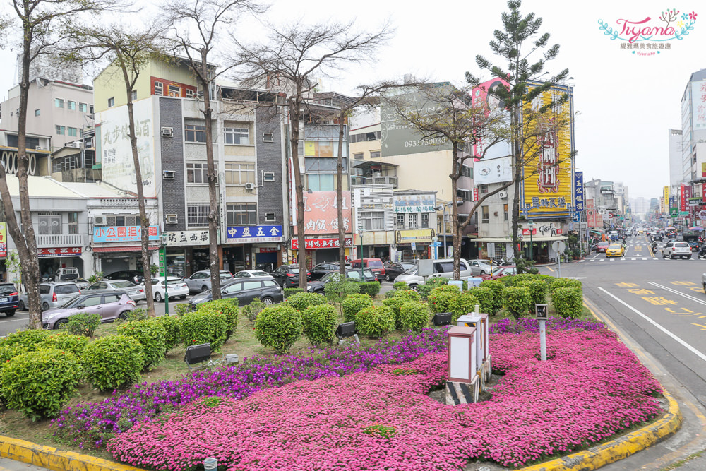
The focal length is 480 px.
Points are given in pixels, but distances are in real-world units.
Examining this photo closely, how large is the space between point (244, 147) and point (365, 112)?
55.9 feet

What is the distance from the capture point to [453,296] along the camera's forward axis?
13992mm

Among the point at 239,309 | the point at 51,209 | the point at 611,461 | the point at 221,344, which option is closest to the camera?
the point at 611,461

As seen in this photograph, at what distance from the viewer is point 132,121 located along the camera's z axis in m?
18.5

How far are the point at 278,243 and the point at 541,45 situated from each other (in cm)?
2574

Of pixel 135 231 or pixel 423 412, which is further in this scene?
pixel 135 231

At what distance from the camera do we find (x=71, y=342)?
910 cm

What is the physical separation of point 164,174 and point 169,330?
29.1 m

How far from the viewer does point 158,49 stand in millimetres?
18031

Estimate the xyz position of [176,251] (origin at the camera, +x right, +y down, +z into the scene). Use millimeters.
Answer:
(-13899, 1226, 37625)

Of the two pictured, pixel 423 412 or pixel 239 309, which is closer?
pixel 423 412

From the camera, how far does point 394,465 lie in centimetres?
515

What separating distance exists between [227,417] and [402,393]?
2.71 m

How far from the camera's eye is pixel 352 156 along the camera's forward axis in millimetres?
62844

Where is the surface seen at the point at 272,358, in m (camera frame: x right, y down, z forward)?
(-1.66, 2.52, 9.80)

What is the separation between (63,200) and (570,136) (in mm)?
49413

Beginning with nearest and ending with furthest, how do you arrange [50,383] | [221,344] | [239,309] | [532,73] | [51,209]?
[50,383]
[221,344]
[239,309]
[532,73]
[51,209]

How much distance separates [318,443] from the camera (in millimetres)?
5707

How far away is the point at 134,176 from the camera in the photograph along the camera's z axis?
37.4 meters

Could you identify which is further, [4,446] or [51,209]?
[51,209]

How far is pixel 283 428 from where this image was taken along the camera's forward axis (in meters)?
6.17

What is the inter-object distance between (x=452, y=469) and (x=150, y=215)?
35.4 m

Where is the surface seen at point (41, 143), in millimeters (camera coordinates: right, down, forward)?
(-30600, -9010, 46812)
